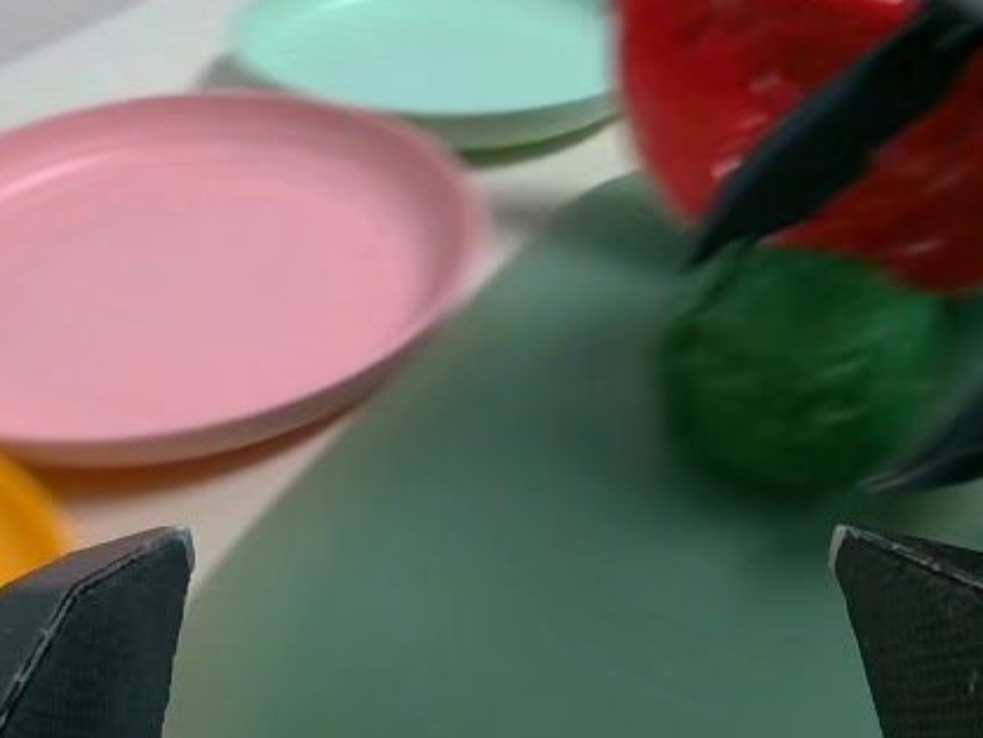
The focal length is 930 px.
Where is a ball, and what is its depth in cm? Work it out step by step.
Location: (800, 365)
Opposite edges: (672, 315), (918, 427)
Size in pixels = √((918 − 672)² + (427 − 315)²) = 270 px
Real size ≈ 5.9 cm
Depth = focal length × real size ÷ size in pixels = 930 × 5.9 ÷ 270 = 20.3 cm
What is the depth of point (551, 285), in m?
0.289
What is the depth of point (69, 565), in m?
0.082
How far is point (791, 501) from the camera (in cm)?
21.9
